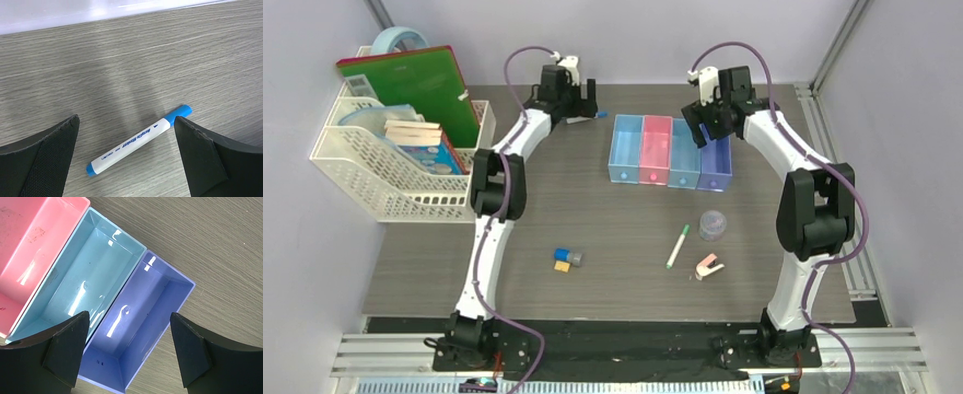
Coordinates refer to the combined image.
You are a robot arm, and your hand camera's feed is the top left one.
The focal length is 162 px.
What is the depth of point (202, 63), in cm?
19.2
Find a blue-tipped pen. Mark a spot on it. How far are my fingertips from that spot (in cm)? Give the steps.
Where the fingertips would meet: at (128, 119), depth ≈ 14.9 cm
Blue-tipped pen: at (138, 141), depth ≈ 15.9 cm
Ahead = object depth - fingertip depth = 15.9 - 14.9 = 1.0 cm
Right of the fingertips ≈ 1.0 cm
Down from the fingertips ≈ 2.3 cm
Total distance = sqrt(ahead^2 + right^2 + down^2) = sqrt(1.0^2 + 1.0^2 + 2.3^2) = 2.7 cm
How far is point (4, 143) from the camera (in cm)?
14.5
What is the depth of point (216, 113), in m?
0.188
